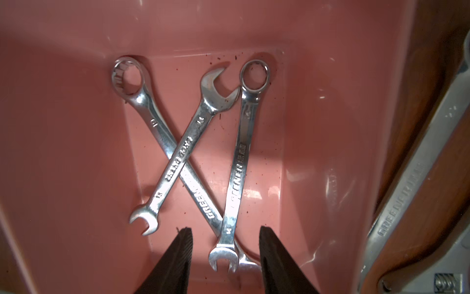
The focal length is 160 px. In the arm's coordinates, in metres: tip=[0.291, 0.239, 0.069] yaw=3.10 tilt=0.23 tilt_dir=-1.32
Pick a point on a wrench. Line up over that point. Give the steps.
Wrench: at (224, 251)
Where the gripper would land: (234, 193)
Offset right in the picture: about -0.009 m
Offset up in the picture: about -0.058 m
Picture right, in the arm's axes = (cos(yaw), sin(yaw)) = (cos(3.10), sin(3.10)) = (-0.999, 0.042)
Picture up, in the arm's axes = (-sin(yaw), cos(yaw)) = (-0.042, -0.999)
Move = offset right * picture right + offset up * picture up = -0.009 * (-0.999, 0.042) + (-0.058) * (-0.042, -0.999) = (0.011, 0.058) m
Target = tip + move = (0.291, 0.239) + (0.011, 0.058) = (0.302, 0.297) m
Length of the move = sqrt(0.011^2 + 0.058^2) = 0.059 m
Lined up already (within 0.02 m)? 0.059 >= 0.02, so no
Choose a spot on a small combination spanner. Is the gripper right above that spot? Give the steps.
Small combination spanner: at (141, 100)
Where the gripper would land: (234, 193)
Offset right in the picture: about -0.073 m
Offset up in the picture: about 0.072 m
Picture right, in the arm's axes = (cos(yaw), sin(yaw)) = (cos(3.10), sin(3.10)) = (-0.999, 0.042)
Picture up, in the arm's axes = (-sin(yaw), cos(yaw)) = (-0.042, -0.999)
Move = offset right * picture right + offset up * picture up = -0.073 * (-0.999, 0.042) + 0.072 * (-0.042, -0.999) = (0.070, -0.075) m
Target = tip + move = (0.291, 0.239) + (0.070, -0.075) = (0.361, 0.164) m
Length of the move = sqrt(0.070^2 + (-0.075)^2) = 0.103 m
Lined up (within 0.02 m)? 0.103 >= 0.02, so no
